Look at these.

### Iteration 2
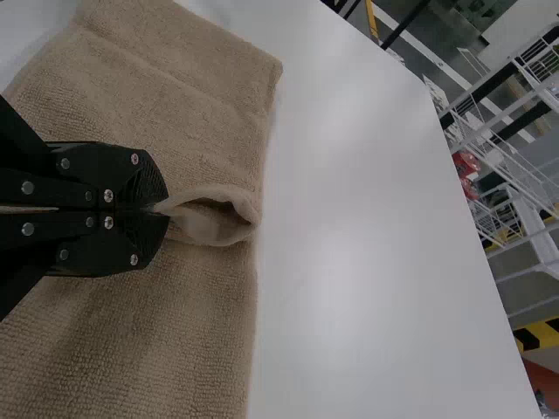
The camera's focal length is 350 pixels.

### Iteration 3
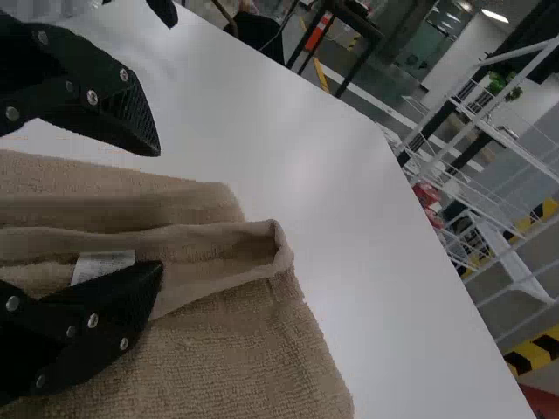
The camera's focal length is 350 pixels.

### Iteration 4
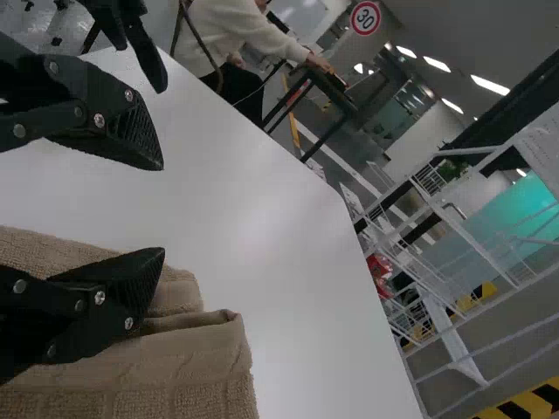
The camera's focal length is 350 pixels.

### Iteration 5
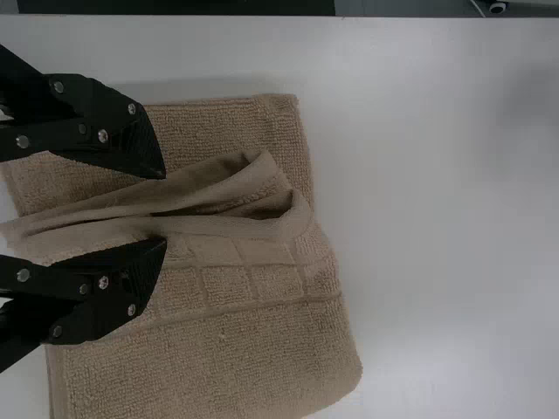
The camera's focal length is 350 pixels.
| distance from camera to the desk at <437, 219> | 29 cm |
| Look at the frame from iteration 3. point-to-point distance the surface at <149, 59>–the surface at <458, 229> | 212 cm |
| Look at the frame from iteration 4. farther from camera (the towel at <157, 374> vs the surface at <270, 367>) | the surface at <270, 367> |
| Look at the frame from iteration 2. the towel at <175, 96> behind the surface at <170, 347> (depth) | 10 cm |
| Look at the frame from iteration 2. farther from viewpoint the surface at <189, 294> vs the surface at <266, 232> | the surface at <266, 232> |
